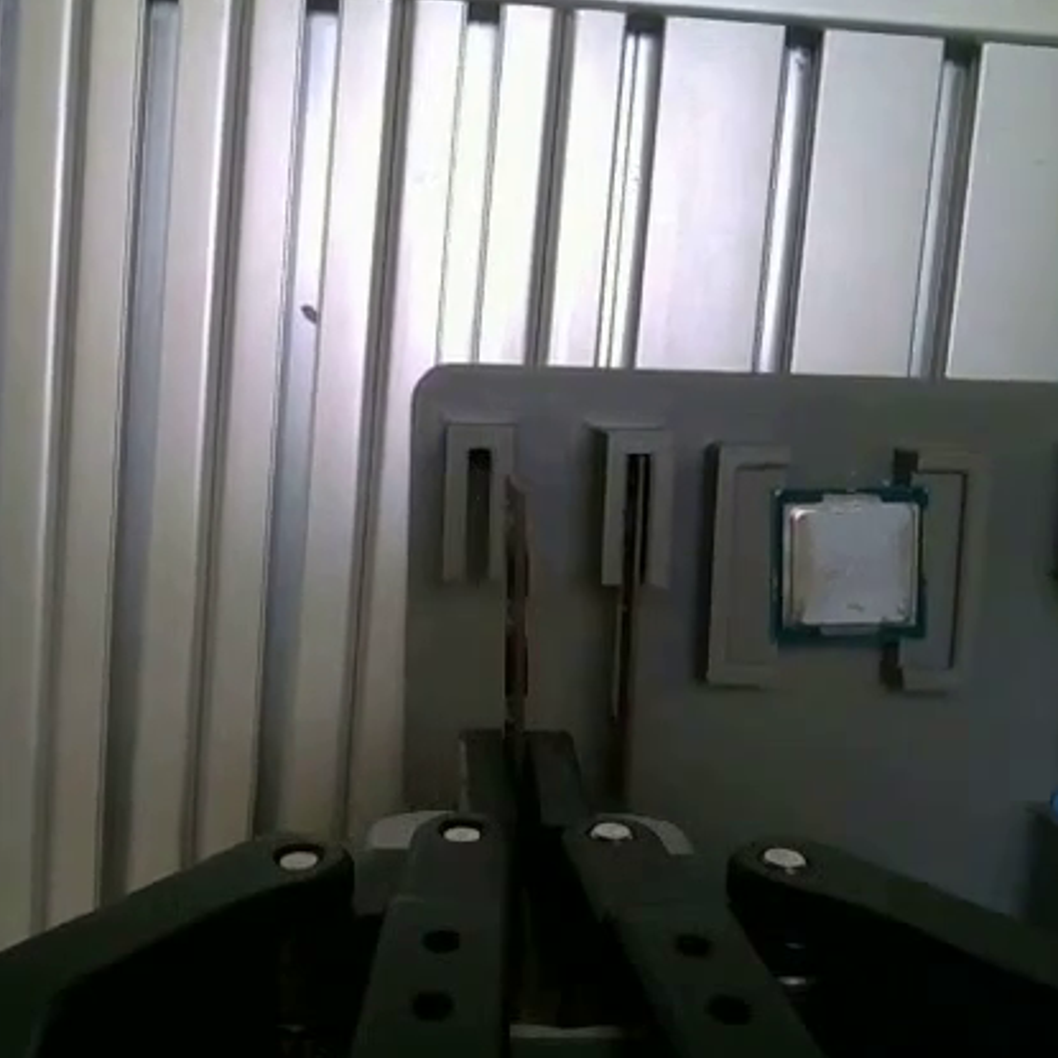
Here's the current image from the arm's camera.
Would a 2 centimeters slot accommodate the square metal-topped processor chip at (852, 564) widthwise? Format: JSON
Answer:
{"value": false}
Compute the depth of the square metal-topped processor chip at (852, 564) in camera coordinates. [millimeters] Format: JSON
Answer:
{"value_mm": 238}
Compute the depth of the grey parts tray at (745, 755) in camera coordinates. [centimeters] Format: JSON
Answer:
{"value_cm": 25.5}
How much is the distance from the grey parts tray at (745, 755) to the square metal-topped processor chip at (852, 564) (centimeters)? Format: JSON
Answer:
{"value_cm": 5.6}
